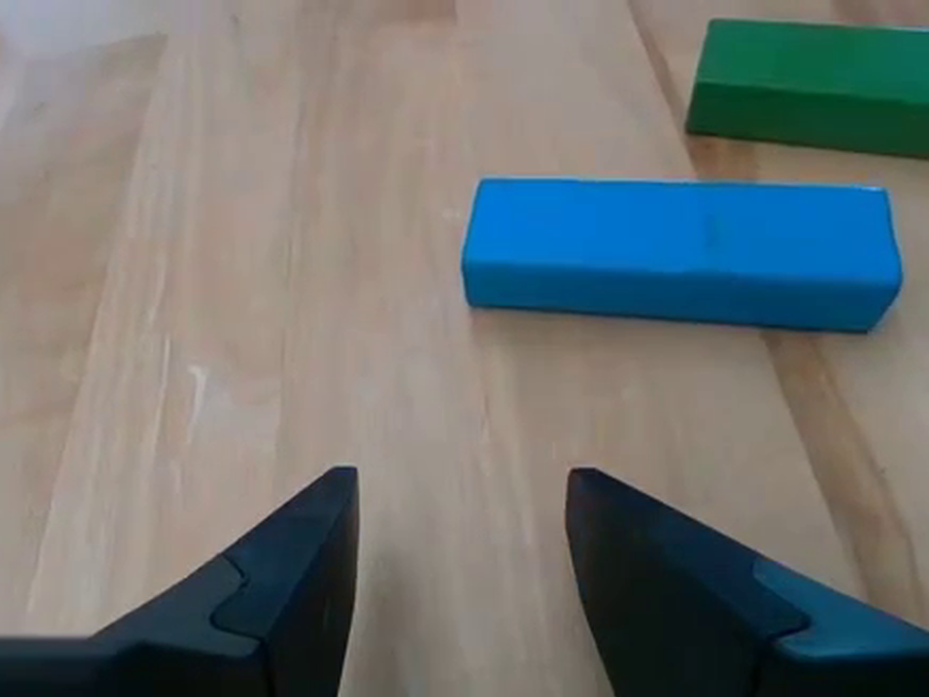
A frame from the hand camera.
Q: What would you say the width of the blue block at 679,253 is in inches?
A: Just about 1.1 inches.
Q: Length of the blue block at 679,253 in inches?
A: 3.0 inches.
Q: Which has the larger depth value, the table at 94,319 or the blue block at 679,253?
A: The table, it's more distant.
